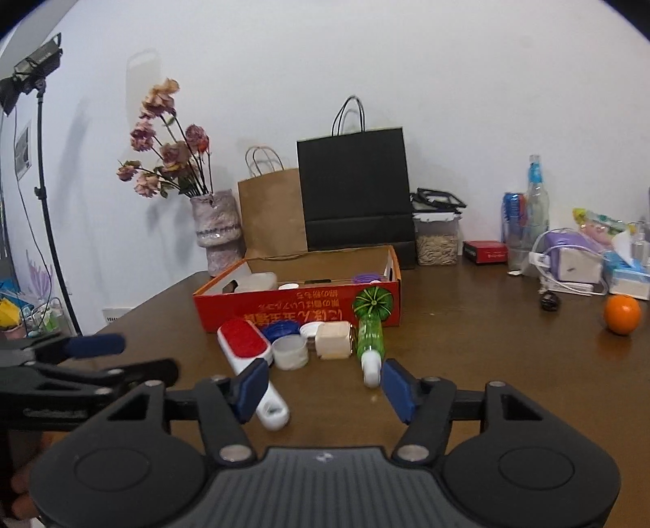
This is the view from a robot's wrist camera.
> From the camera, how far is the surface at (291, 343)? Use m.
0.373
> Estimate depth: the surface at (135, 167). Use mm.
720
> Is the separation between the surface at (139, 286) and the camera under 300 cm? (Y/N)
Y
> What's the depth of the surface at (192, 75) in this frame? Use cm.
71.3
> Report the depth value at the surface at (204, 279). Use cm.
83.2
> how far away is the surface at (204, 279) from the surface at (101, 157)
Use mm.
801
